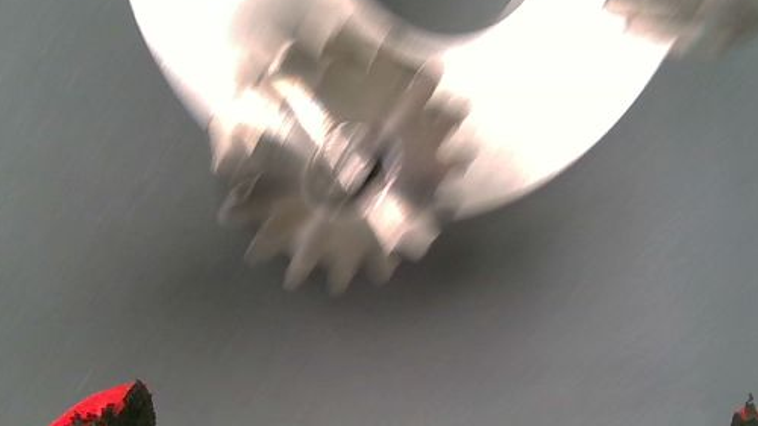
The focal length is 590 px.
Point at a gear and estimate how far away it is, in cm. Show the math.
Position in the image: (332, 161)
Edges: (256, 79), (426, 249)
Apparent size = √((426 - 256)² + (249 - 79)²) = 240 px
Actual size ≈ 4.7 cm
Distance = focal length · actual size / apparent size = 590 · 4.7 / 240 = 11.6 cm
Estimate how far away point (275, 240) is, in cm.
11.3
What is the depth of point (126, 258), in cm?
14.7
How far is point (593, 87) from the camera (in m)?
0.153
